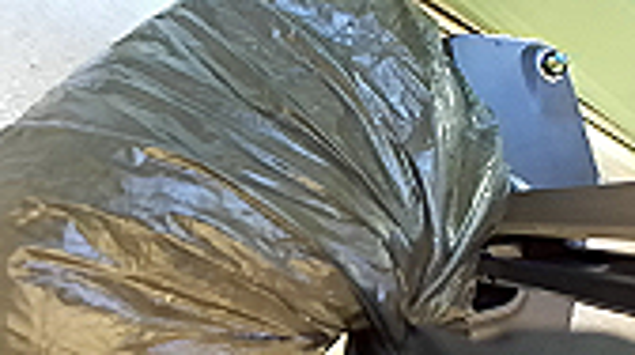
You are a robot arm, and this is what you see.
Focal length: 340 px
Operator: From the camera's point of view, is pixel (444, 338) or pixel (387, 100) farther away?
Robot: Pixel (387, 100) sits farther back.
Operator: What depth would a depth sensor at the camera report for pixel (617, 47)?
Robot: The depth is 91.4 centimetres.
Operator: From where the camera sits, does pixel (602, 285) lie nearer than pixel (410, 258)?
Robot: no
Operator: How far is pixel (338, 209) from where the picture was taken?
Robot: Roughly 12.4 centimetres.
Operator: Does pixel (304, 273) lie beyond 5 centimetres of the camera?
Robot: yes
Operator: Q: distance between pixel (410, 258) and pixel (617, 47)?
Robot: ~116.3 centimetres
